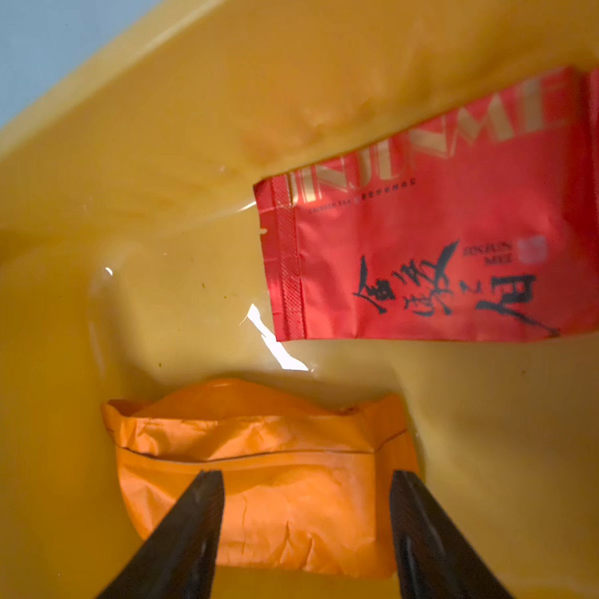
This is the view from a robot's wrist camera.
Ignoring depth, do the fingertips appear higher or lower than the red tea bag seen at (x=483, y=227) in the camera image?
lower
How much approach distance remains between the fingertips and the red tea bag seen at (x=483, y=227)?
0.017 metres
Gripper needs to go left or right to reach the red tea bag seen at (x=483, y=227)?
right
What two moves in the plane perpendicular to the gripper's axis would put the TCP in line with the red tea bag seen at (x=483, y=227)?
right by 0.041 metres / up by 0.066 metres
